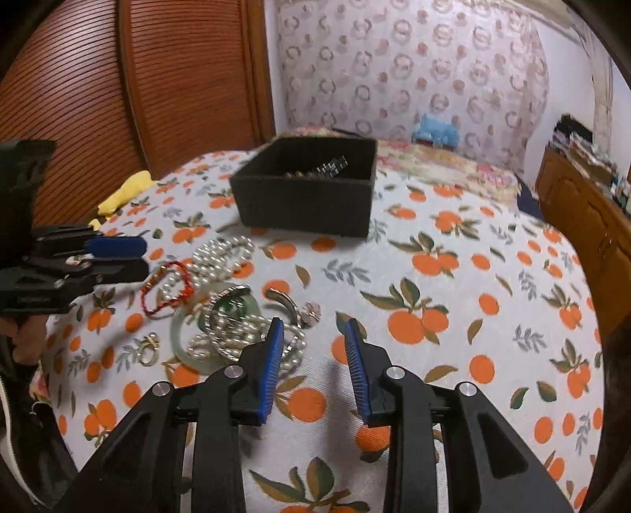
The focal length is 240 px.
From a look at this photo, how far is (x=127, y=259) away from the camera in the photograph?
0.132 metres

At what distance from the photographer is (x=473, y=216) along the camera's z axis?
0.233 meters

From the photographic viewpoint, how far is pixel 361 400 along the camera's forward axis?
0.241 feet

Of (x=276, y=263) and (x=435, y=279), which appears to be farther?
(x=276, y=263)

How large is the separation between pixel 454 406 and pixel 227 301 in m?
0.141

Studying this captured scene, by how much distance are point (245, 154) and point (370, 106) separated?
5.913ft

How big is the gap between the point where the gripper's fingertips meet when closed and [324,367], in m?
0.026

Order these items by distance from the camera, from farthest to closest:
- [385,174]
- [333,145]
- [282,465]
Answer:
[385,174]
[333,145]
[282,465]

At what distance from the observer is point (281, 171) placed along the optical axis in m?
0.298

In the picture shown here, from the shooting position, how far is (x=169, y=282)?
19.0 centimetres

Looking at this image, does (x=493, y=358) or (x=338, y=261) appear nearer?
(x=493, y=358)

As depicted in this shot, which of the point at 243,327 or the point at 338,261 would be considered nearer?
the point at 243,327

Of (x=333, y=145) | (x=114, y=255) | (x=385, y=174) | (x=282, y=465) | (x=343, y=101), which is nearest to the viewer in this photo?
(x=282, y=465)

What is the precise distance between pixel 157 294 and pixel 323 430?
0.175 metres

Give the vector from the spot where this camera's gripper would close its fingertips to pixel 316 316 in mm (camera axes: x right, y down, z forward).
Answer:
(0, -3, 34)

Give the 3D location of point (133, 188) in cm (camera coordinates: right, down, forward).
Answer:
(-52.2, -22.4, 53.1)

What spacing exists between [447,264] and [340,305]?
102 mm

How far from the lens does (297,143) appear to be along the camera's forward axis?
28.2cm

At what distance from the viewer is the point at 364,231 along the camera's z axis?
0.209 meters

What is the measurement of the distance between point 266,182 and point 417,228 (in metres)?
0.149

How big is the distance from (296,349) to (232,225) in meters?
0.157

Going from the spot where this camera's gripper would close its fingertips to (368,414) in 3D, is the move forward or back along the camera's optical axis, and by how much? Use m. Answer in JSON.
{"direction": "back", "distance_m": 0.065}

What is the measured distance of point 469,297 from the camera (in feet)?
0.529

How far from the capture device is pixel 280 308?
6.69 inches

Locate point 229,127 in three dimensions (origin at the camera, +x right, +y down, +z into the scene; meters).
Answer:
(-0.438, -0.713, 1.048)

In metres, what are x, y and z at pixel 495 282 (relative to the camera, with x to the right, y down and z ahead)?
(0.157, 0.014, 0.168)

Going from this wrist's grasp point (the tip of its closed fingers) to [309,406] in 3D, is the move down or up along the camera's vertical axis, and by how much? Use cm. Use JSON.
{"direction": "down", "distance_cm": 4.2}
